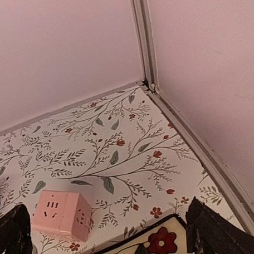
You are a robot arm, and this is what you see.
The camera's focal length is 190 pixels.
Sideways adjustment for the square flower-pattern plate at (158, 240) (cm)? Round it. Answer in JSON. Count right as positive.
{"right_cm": 6}

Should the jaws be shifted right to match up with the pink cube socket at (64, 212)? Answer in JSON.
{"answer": false}

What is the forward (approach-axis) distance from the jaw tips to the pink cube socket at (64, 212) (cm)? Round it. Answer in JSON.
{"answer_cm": 8}

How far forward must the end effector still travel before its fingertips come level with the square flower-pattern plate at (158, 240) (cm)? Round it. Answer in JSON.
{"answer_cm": 5}

